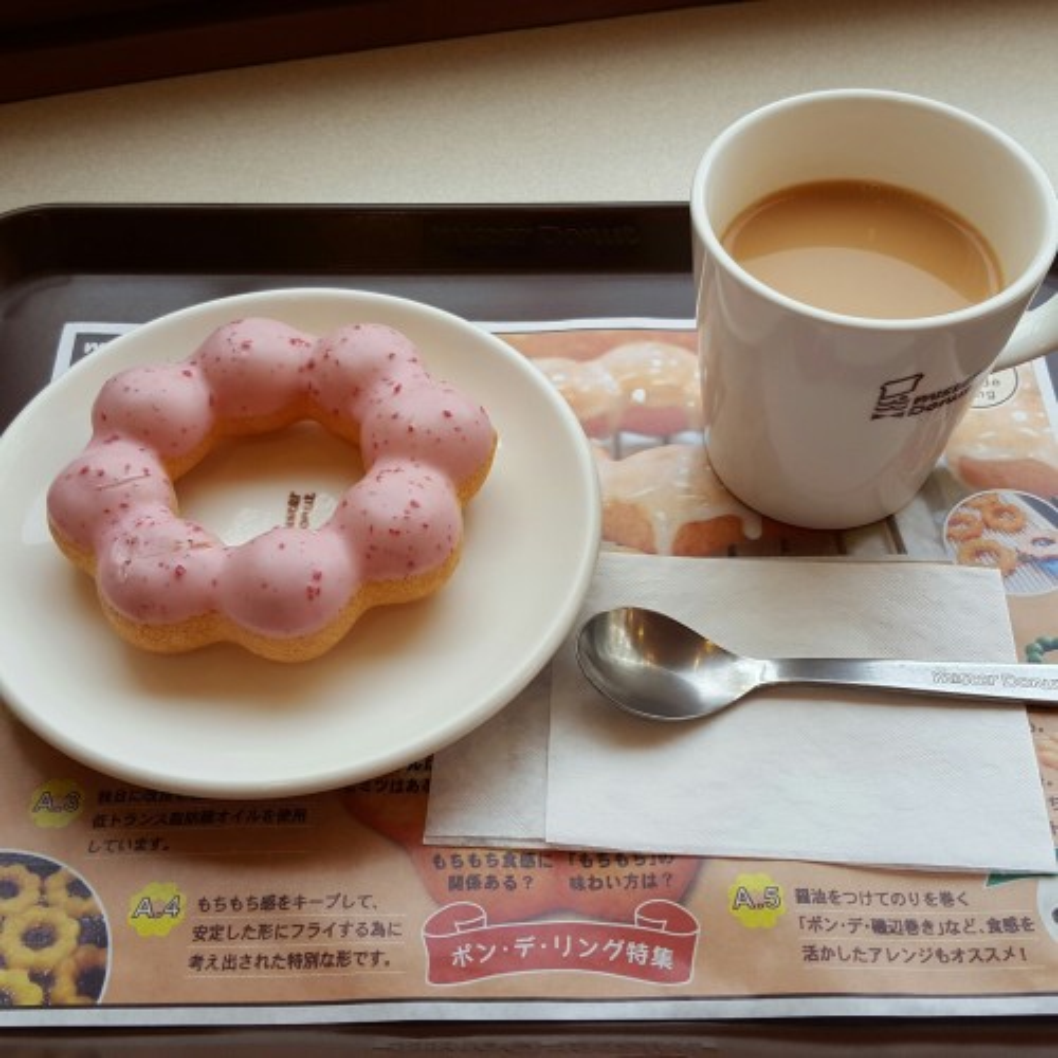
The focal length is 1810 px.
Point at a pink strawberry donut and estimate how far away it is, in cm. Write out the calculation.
Pixel: (280, 561)
Edge pixels: (56, 540), (491, 434)
Apparent size = √((491 - 56)² + (540 - 434)²) = 448 px
Actual size ≈ 8.8 cm
Distance = focal length × actual size / apparent size = 1810 × 8.8 / 448 = 35.6 cm
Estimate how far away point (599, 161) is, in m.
0.499
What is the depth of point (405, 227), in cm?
43.5
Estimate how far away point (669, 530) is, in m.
0.384
